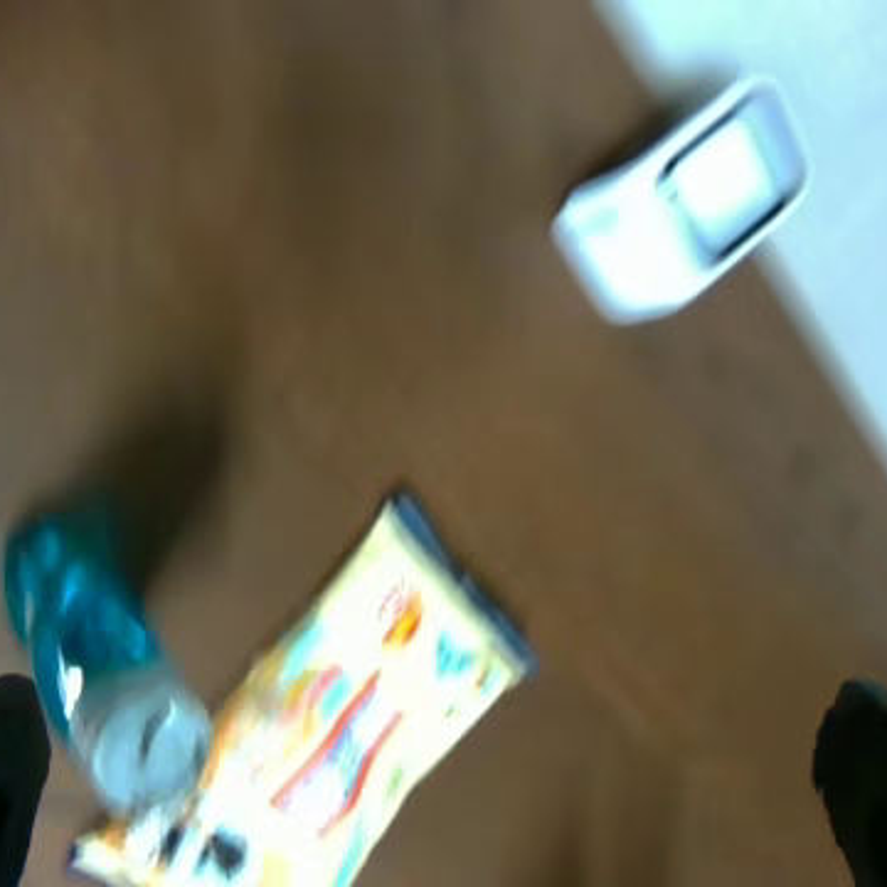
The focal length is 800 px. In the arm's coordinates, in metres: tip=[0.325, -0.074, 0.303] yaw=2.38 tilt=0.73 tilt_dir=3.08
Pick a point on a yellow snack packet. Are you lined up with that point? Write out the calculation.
Yellow snack packet: pixel (336, 715)
Going straight down, the gripper lands at: (26, 510)
Offset right in the image ≈ 0.133 m
Offset up in the image ≈ -0.105 m
Image right, in the arm's axes = (cos(yaw), sin(yaw)) = (cos(2.38), sin(2.38)) = (-0.724, 0.690)
Image up, in the arm's axes = (-sin(yaw), cos(yaw)) = (-0.690, -0.724)
Move = offset right × image right + offset up × image up = 0.133 × (-0.724, 0.690) + (-0.105) × (-0.690, -0.724) = (-0.024, 0.168) m
New position = tip + move = (0.325, -0.074) + (-0.024, 0.168) = (0.301, 0.094) m
Length of the move = √((-0.024)² + 0.168²) = 0.170 m
Lined up (within 0.02 m)? 0.170 ≥ 0.02, so no
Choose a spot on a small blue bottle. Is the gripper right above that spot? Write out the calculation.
Small blue bottle: pixel (89, 654)
Going straight down, the gripper lands at: (26, 510)
Offset right in the image ≈ 0.001 m
Offset up in the image ≈ -0.034 m
Image right, in the arm's axes = (cos(yaw), sin(yaw)) = (cos(2.38), sin(2.38)) = (-0.724, 0.690)
Image up, in the arm's axes = (-sin(yaw), cos(yaw)) = (-0.690, -0.724)
Move = offset right × image right + offset up × image up = 0.001 × (-0.724, 0.690) + (-0.034) × (-0.690, -0.724) = (0.023, 0.025) m
New position = tip + move = (0.325, -0.074) + (0.023, 0.025) = (0.348, -0.049) m
Length of the move = √(0.023² + 0.025²) = 0.034 m
Lined up (within 0.02 m)? 0.034 ≥ 0.02, so no
